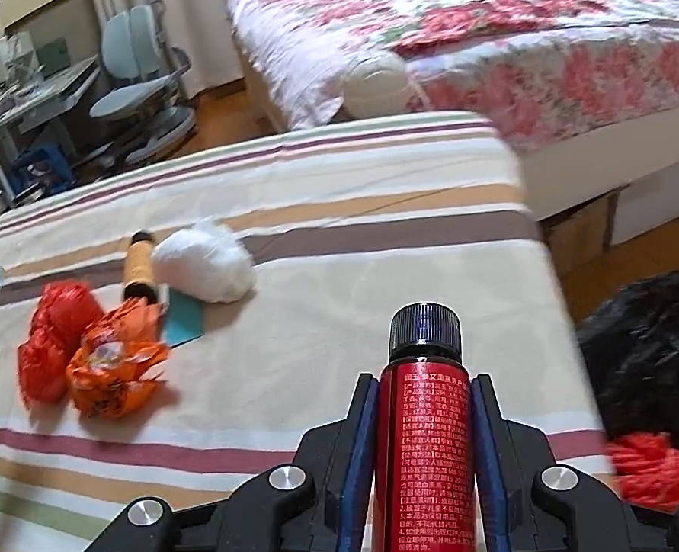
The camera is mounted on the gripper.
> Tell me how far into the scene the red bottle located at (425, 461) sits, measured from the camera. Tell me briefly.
It's roughly 3.7 inches from the lens.
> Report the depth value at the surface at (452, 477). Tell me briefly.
The depth is 3.6 inches.
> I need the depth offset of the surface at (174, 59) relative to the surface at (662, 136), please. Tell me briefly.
54.3 inches behind.
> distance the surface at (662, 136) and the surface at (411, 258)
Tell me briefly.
They're about 36.1 inches apart.
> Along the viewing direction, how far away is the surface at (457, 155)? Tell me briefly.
Approximately 13.1 inches.
